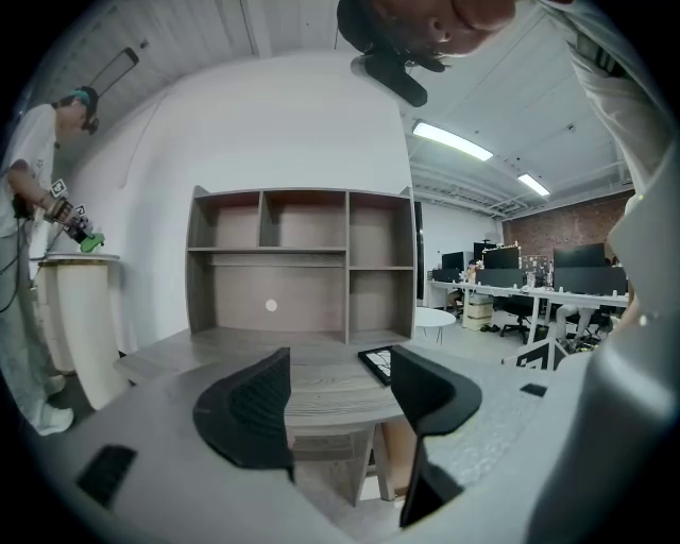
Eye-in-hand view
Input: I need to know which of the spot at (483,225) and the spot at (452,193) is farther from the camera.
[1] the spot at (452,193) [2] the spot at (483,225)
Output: 2
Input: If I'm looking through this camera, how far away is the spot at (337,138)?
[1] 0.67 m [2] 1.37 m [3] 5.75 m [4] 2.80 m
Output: 1
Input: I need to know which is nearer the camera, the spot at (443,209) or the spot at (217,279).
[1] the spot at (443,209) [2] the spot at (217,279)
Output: 2
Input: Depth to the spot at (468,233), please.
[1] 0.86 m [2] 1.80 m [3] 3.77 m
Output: 3
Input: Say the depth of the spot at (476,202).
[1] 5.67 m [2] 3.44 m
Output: 2
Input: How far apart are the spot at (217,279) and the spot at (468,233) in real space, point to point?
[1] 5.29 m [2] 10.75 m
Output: 1
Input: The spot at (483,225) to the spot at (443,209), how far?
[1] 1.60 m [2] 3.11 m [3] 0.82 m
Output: 1
